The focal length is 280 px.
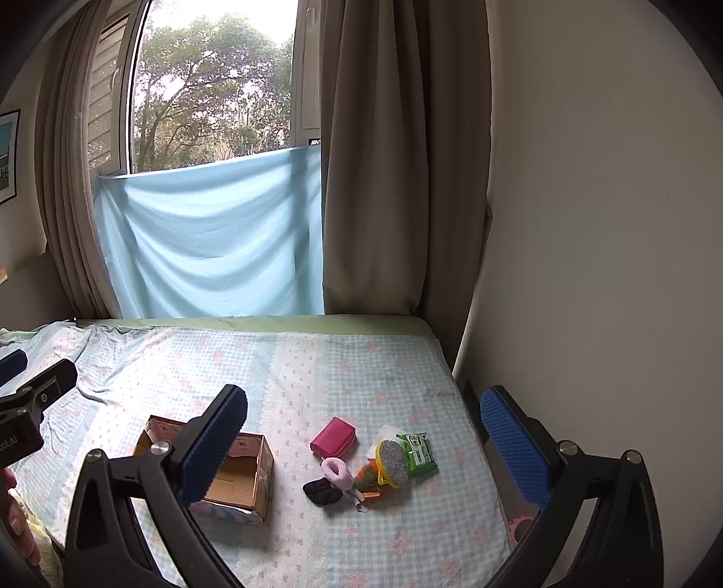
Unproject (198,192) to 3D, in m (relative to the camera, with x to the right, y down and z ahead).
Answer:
(-0.691, -0.486, 0.945)

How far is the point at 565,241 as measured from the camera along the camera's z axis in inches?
18.32

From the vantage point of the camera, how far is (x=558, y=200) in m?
0.468

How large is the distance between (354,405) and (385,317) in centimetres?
41.3

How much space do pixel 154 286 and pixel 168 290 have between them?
0.093 metres

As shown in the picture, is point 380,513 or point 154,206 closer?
point 380,513

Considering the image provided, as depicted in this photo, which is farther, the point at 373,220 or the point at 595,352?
the point at 373,220

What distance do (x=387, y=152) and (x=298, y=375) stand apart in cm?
69.4

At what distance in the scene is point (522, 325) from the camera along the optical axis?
0.649 m

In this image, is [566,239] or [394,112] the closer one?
[566,239]

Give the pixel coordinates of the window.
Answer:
[213, 91]

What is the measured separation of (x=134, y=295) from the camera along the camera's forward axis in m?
1.126

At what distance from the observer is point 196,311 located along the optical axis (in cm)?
120.7

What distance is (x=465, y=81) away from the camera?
605 millimetres

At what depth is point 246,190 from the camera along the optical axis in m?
0.974

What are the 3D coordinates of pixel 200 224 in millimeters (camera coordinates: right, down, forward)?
(-695, -361, 1009)

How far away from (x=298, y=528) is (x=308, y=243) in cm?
99.9

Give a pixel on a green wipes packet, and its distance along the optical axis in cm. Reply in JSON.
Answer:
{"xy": [418, 453], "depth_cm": 51.2}

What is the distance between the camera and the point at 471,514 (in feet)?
1.338

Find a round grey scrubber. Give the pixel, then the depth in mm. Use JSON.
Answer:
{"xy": [392, 458], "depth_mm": 485}
